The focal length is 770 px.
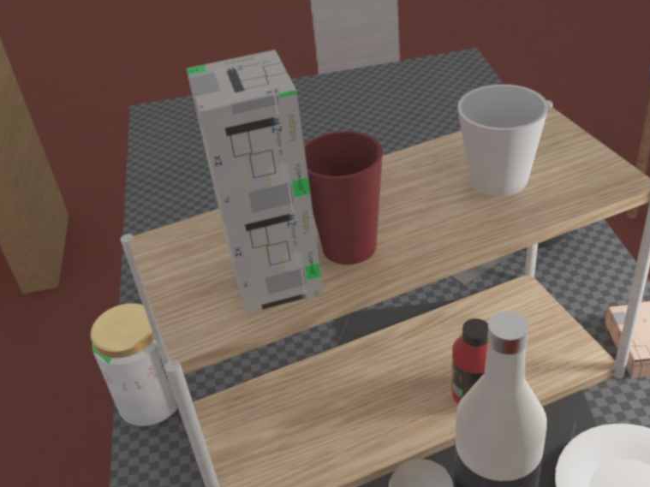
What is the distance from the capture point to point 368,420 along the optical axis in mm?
885

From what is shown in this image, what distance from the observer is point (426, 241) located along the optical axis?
0.713 m

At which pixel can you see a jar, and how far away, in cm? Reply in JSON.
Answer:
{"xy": [133, 365], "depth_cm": 85.5}

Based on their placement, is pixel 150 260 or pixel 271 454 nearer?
pixel 150 260

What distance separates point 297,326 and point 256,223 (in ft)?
0.342

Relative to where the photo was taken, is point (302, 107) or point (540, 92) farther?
point (540, 92)

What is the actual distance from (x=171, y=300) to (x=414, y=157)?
30.3 cm

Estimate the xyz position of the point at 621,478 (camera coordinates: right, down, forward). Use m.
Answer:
(0.310, 0.246, 0.811)

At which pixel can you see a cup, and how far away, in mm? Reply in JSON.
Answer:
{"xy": [497, 147], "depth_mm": 708}

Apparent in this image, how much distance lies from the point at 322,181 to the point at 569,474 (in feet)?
1.401

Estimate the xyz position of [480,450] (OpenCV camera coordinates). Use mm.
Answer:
(129, 172, 642)

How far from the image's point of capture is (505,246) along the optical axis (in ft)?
2.308

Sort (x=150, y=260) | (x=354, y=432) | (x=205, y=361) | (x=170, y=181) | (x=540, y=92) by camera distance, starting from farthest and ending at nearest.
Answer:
(x=540, y=92) → (x=170, y=181) → (x=354, y=432) → (x=150, y=260) → (x=205, y=361)

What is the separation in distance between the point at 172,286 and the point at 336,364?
1.041 ft

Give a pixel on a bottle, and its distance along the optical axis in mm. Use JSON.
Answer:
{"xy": [500, 419], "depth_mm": 626}

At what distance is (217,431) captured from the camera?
894 millimetres

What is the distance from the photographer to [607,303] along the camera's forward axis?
1.010m

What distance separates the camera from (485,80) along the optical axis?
148.3cm

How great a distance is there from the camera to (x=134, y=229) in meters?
1.227

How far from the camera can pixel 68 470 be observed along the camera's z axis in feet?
5.675
